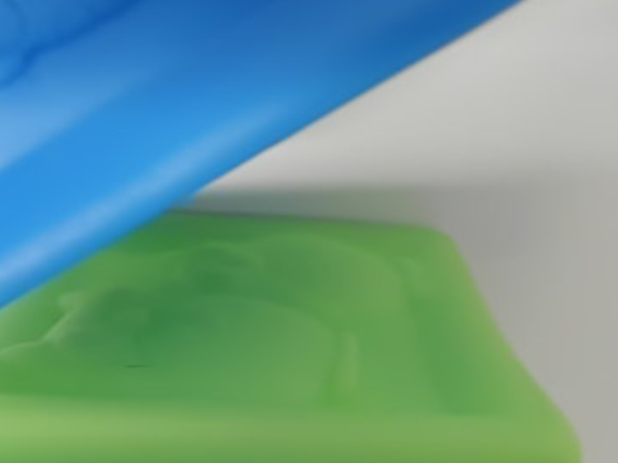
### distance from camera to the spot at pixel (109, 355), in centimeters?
7.8 cm

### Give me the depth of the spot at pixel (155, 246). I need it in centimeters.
10.1 cm

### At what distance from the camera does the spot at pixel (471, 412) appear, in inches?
2.9 in

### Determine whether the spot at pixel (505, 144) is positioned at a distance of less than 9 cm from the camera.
Nope

